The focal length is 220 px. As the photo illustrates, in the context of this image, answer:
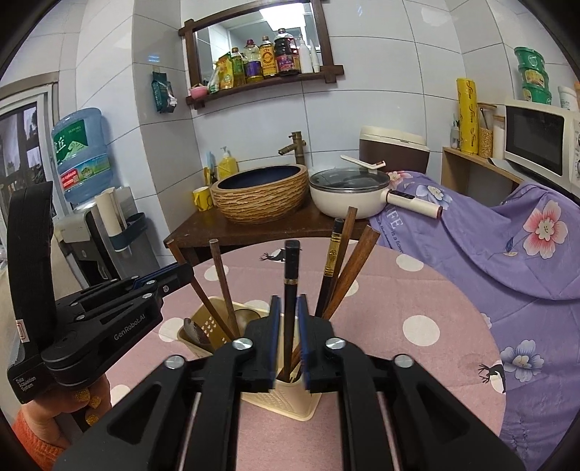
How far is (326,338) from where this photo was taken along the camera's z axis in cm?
8.7

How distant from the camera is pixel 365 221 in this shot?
0.697m

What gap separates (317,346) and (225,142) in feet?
3.769

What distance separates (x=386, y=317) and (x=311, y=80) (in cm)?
99.6

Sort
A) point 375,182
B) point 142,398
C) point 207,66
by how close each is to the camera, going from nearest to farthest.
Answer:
1. point 142,398
2. point 375,182
3. point 207,66

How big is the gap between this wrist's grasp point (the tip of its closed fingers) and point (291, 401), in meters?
0.129

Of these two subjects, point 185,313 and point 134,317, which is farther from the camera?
point 185,313

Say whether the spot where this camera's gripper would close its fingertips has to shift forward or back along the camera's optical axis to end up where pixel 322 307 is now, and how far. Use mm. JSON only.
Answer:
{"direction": "forward", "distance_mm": 38}

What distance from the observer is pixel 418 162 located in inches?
28.76

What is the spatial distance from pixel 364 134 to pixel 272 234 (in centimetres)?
54.1

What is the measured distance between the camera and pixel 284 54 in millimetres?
672

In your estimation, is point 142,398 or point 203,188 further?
point 203,188

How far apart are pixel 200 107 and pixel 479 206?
50.47 inches

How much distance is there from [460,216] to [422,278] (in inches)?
11.78

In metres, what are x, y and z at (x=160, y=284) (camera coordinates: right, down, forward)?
(-0.096, 0.030, 0.144)

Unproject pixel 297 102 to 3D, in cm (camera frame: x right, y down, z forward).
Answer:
(3.3, -65.6, 88.4)

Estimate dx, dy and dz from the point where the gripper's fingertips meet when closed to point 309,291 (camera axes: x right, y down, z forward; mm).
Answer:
(39, 63, 329)

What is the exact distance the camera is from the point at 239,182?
954 millimetres

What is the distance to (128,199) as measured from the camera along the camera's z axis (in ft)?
2.538

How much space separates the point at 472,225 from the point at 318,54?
93.9 centimetres

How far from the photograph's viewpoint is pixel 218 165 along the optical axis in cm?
102.0

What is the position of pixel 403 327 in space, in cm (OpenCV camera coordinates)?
(19.7, 14.5, 33.3)

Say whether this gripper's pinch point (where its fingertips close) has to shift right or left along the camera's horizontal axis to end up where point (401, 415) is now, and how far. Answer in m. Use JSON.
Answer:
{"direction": "right", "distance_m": 0.034}

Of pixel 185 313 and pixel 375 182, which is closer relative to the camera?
pixel 185 313

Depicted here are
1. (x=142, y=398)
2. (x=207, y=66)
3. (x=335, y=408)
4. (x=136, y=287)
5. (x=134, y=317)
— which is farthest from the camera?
(x=207, y=66)

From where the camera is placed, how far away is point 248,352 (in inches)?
2.94

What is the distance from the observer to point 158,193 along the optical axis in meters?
0.783
